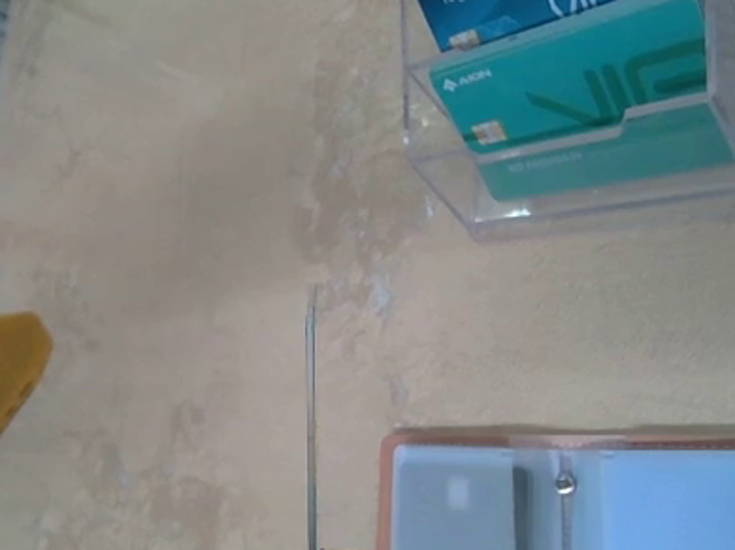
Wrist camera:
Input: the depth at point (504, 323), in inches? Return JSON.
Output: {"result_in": 11.0}
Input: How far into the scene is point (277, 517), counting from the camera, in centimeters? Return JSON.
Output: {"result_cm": 34.0}
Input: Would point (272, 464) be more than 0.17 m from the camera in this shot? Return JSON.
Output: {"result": true}
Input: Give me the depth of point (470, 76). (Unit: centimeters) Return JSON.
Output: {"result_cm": 25.1}
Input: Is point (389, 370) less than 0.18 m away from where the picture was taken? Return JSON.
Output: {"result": false}
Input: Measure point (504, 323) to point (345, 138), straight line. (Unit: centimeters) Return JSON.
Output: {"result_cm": 13.2}
